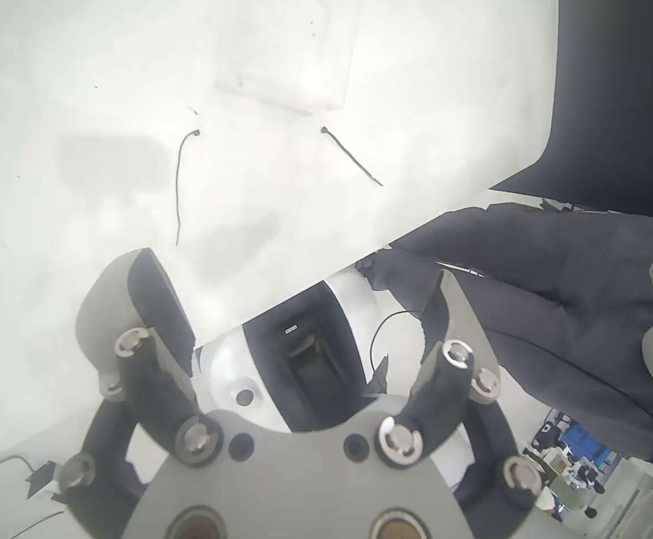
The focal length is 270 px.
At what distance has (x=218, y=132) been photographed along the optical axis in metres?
0.21

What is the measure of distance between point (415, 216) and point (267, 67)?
24.4 cm

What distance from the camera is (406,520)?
0.166 ft

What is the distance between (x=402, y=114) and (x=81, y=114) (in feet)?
0.95

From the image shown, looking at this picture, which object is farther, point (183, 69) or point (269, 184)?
point (269, 184)

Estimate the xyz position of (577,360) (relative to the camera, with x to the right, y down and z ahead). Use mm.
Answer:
(457, 166, 504)

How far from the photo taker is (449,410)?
74mm

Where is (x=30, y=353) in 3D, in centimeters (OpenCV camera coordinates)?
(-23.7, 6.8, 18.6)

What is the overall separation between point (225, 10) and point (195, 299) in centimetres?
23.4

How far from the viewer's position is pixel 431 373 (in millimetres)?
82

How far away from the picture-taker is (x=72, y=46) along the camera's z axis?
0.460ft

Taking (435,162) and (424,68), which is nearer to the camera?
(424,68)

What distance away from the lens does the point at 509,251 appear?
673 millimetres

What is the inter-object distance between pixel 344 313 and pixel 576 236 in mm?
565

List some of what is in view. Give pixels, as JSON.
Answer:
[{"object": "curved zip tie", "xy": [176, 199]}, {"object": "clear plastic sheet", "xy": [284, 46]}]

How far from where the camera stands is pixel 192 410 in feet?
0.21

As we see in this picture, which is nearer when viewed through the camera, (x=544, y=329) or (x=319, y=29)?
(x=319, y=29)

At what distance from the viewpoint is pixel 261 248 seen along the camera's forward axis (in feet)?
0.86
